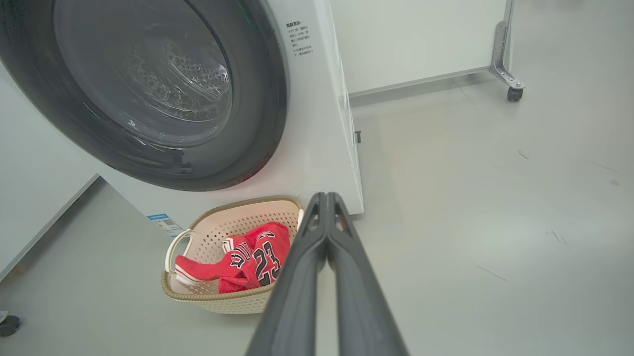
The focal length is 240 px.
How far does the camera sit from the spot at pixel (298, 143)? No need to be exact. Answer: 45 cm
How much distance separates the camera from the spot at pixel (65, 126)? No need to be exact. Answer: 41 cm
I want to know how far the spot at pixel (469, 125) is from the camera. No need to be exact. Answer: 77 cm
Is it the spot at pixel (269, 32) or the spot at pixel (178, 97) that's farther from the camera? Answer: the spot at pixel (178, 97)
Need the closer of the spot at pixel (462, 280) and the spot at pixel (113, 35) to the camera. Answer: the spot at pixel (113, 35)
Find the real distance, not the image one, between the spot at pixel (178, 97) and the spot at pixel (113, 35). No need to be exact. Answer: 13 cm
